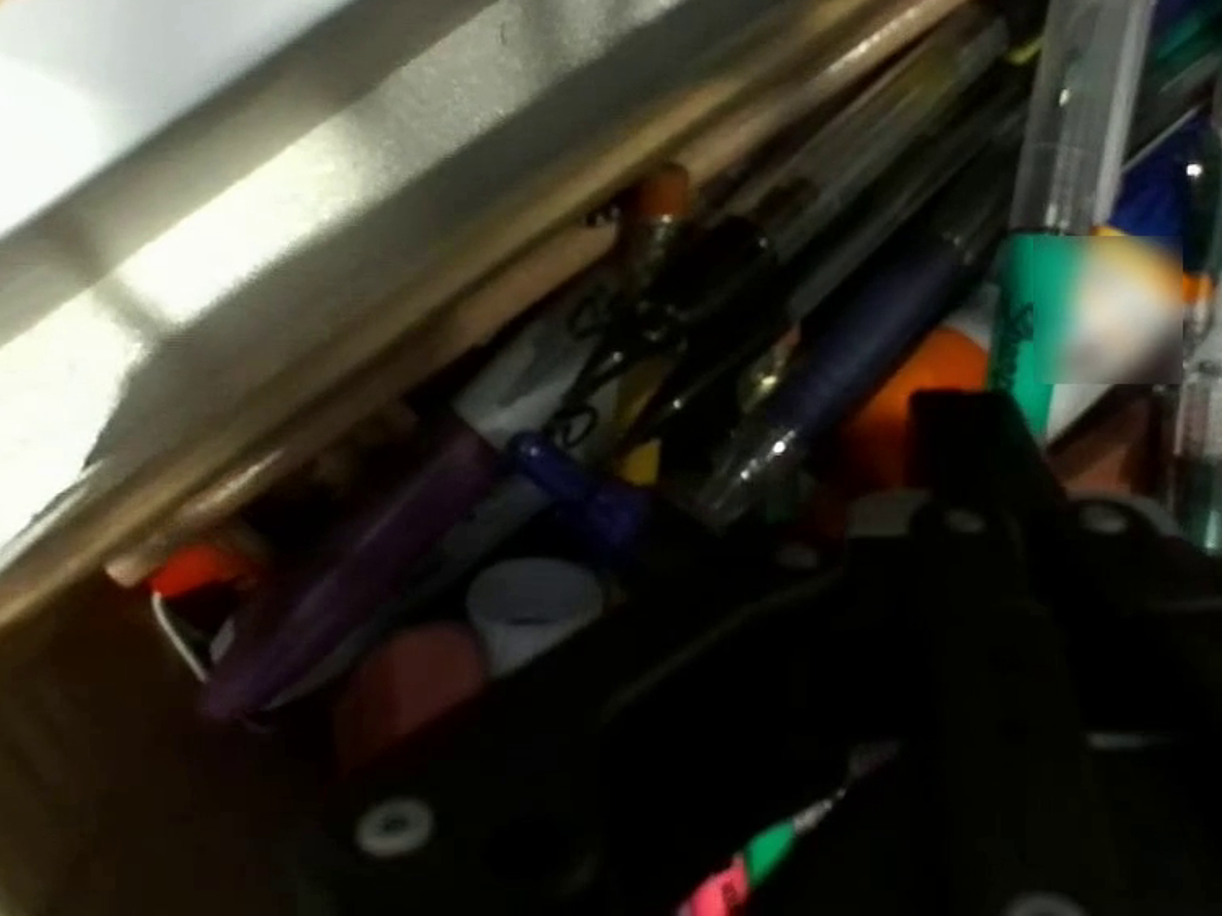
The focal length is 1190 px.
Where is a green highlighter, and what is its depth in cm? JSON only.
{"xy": [1099, 23], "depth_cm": 17.9}
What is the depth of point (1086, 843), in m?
0.07
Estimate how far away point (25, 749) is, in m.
0.13
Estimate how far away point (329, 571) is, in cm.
16.4
